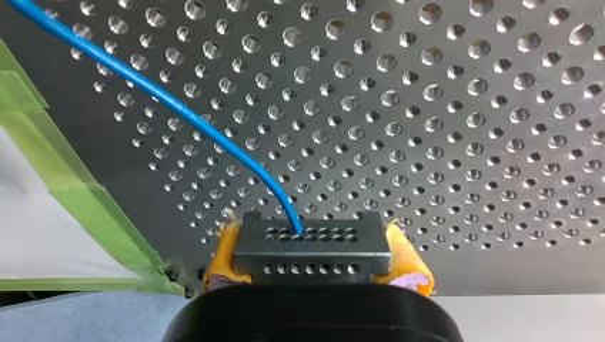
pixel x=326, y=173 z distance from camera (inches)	10.2
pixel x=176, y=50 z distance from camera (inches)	8.3
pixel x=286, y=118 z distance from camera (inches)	9.2
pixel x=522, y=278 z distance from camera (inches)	12.5
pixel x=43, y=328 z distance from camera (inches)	18.0
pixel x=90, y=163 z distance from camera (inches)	11.0
